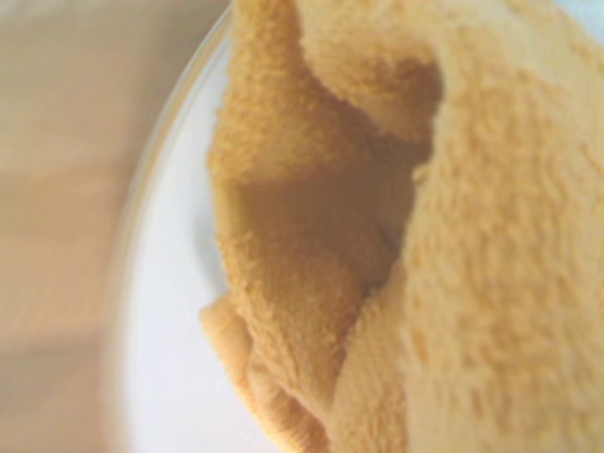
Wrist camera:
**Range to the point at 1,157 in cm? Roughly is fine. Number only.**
16

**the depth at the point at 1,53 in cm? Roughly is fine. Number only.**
16

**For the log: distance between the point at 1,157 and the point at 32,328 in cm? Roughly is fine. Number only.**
5

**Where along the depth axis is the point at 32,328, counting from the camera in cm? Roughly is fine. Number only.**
17

